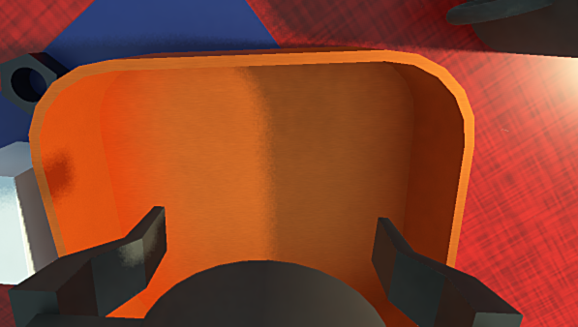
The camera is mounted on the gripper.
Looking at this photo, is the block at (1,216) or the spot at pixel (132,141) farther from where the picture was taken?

The spot at pixel (132,141)

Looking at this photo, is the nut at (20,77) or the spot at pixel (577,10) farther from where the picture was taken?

The nut at (20,77)

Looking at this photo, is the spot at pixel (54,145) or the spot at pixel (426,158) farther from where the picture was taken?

The spot at pixel (426,158)

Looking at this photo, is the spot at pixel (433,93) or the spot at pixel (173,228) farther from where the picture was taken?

The spot at pixel (173,228)

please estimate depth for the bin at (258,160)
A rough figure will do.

Roughly 0.29 metres

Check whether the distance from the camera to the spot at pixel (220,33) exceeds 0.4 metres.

No

